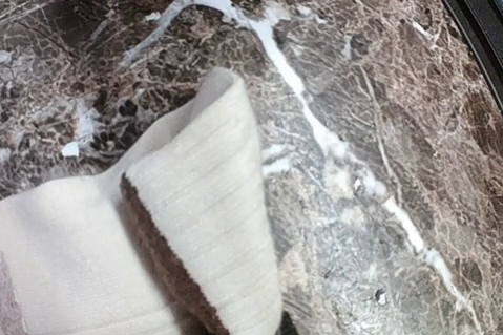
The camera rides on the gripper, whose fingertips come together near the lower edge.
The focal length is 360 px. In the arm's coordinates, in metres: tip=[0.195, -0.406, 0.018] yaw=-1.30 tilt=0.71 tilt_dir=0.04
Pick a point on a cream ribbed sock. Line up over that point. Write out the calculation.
Cream ribbed sock: pixel (40, 292)
Where the gripper would land: (252, 326)
Offset right in the image ~ -0.061 m
Offset up in the image ~ 0.008 m
Image right, in the arm's axes = (cos(yaw), sin(yaw)) = (cos(-1.30), sin(-1.30)) = (0.267, -0.964)
Image up, in the arm's axes = (-sin(yaw), cos(yaw)) = (0.964, 0.267)
Move = offset right * image right + offset up * image up = -0.061 * (0.267, -0.964) + 0.008 * (0.964, 0.267) = (-0.009, 0.061) m
Goal = tip + move = (0.195, -0.406) + (-0.009, 0.061) = (0.186, -0.345) m
Length of the move = sqrt((-0.009)**2 + 0.061**2) = 0.062 m
Lined up already (within 0.02 m)? 0.062 >= 0.02, so no
